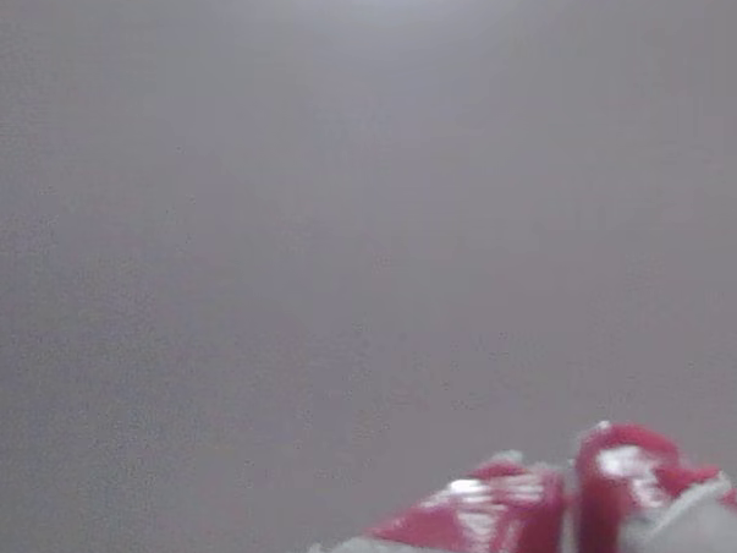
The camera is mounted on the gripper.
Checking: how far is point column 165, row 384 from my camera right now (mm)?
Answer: From the viewpoint of this photo, point column 165, row 384 is 1529 mm away.
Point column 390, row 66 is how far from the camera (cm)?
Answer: In camera coordinates, point column 390, row 66 has a depth of 156.4 cm.
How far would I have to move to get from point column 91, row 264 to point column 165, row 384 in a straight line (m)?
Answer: The estimated distance from point column 165, row 384 to point column 91, row 264 is 0.147 m.
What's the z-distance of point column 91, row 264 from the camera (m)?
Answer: From the lens, point column 91, row 264 is about 1.545 m away.
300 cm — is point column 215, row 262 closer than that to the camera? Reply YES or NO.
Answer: YES.
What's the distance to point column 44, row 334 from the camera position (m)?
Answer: Point column 44, row 334 lies at roughly 1.538 m from the camera.
